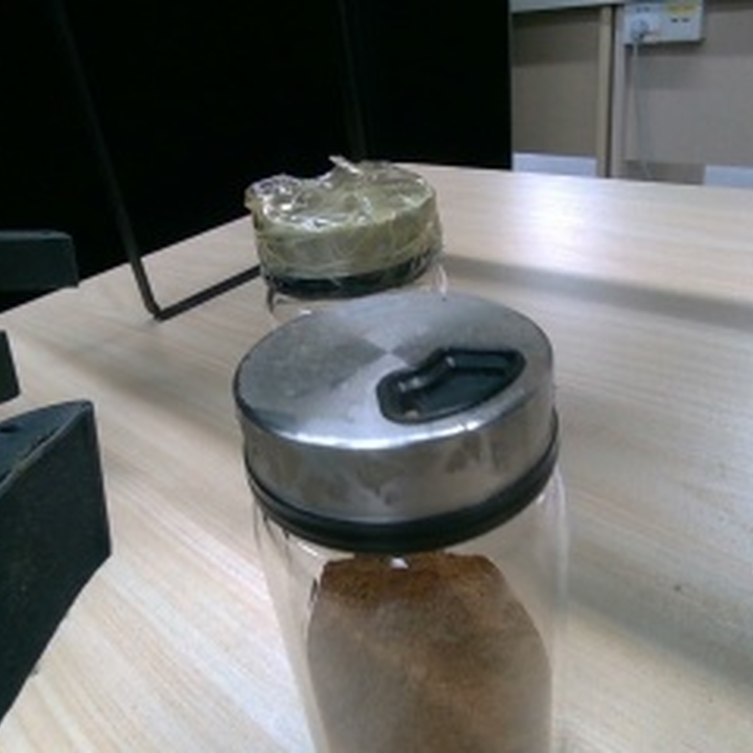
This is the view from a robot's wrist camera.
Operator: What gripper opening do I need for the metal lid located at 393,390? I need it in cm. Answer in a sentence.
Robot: A grasp on the metal lid located at 393,390 requires a jaw opening of about 4.8 centimetres.
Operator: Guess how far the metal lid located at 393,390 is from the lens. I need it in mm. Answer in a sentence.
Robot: The metal lid located at 393,390 appears at a camera distance of 107 millimetres.
